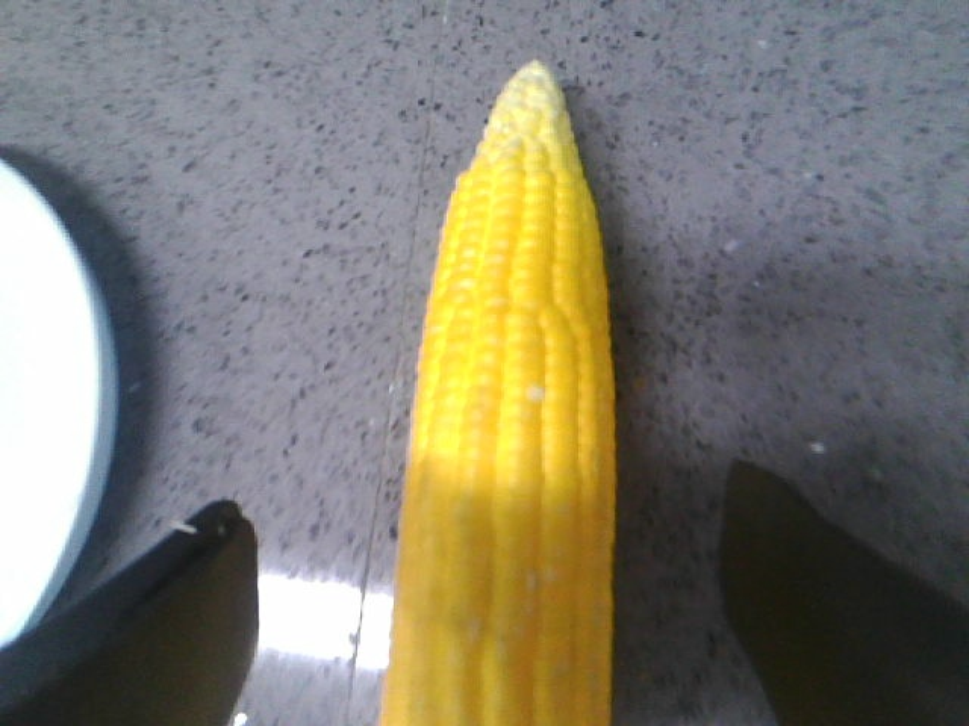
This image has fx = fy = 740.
| Vertical end effector aim correction toward the corn at (503, 608) (wrist cam) | Down. |
| hand lateral shift for the plate at (58, 377) | 127 millimeters left. |
| forward distance from fingertips along the tool axis to the corn at (503, 608) | 19 millimeters. |
| distance camera to the plate at (58, 377) | 221 millimeters. |
